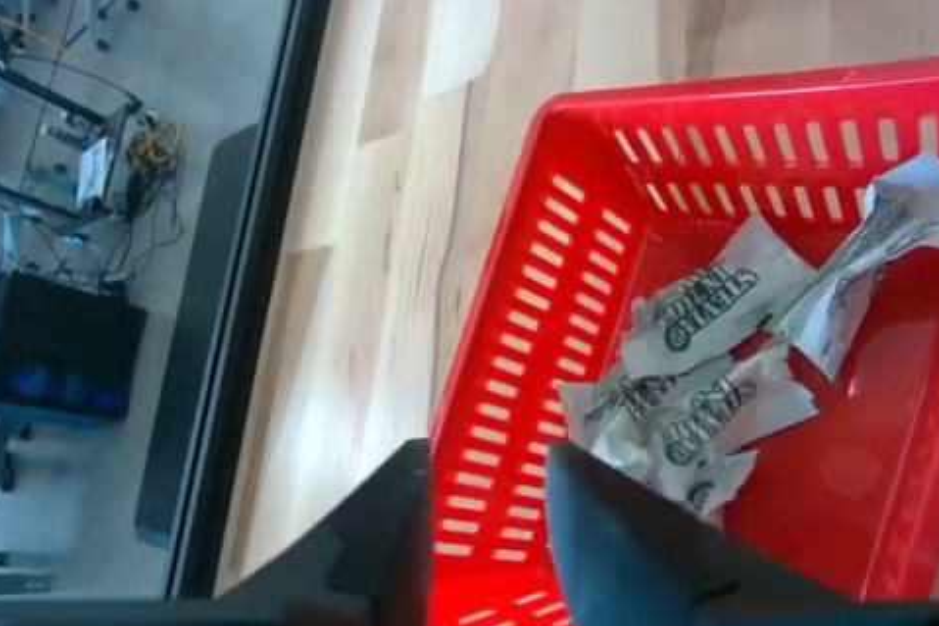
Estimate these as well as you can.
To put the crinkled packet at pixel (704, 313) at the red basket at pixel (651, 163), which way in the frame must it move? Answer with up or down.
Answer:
Up
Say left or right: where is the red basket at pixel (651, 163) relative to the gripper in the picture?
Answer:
Right
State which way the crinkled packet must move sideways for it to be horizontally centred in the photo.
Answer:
Left
